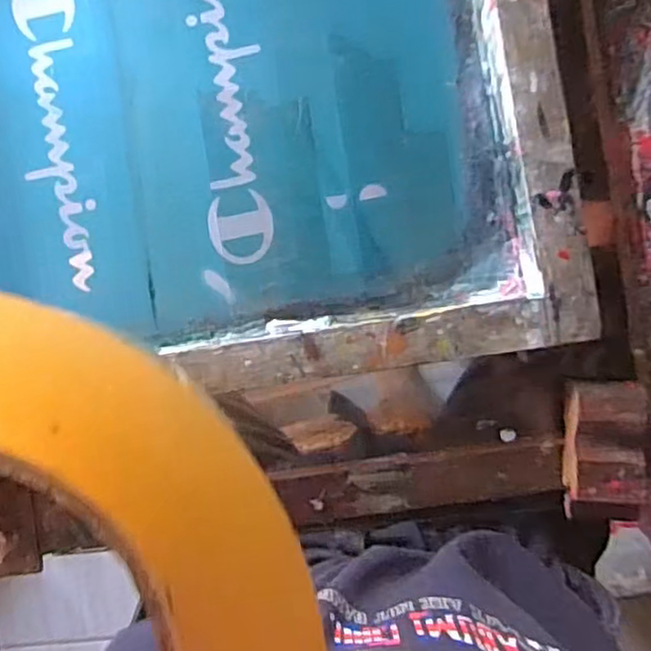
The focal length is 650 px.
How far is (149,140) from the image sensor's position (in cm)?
50.0

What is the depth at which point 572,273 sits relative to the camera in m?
0.481

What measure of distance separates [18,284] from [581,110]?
1.567 ft

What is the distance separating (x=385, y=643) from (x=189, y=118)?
0.389 meters

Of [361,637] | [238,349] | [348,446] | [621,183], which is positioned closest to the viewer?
[361,637]

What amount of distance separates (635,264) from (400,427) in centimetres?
26.7

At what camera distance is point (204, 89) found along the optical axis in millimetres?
501

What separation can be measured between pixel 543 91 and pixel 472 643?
0.360m

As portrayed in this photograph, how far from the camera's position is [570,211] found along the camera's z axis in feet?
1.572

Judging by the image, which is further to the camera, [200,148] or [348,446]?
[348,446]

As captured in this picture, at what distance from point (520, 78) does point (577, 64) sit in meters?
0.096

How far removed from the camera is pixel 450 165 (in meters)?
0.515

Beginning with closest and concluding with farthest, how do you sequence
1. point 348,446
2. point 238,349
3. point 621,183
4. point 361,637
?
point 361,637 → point 238,349 → point 621,183 → point 348,446

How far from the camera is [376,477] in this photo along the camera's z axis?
0.529 m

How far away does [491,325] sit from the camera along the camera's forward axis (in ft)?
1.578

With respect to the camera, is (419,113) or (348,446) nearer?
(419,113)

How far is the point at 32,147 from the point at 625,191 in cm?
46.7

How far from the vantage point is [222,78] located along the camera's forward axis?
503 mm

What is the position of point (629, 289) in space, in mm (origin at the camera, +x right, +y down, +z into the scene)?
(231, -29, 537)

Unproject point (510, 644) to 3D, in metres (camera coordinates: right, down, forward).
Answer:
(0.087, 0.154, 0.335)

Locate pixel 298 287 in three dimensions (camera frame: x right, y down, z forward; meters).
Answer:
(-0.023, -0.031, 0.512)

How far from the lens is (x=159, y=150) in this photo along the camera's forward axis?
1.647 feet

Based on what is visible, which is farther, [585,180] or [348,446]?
[348,446]
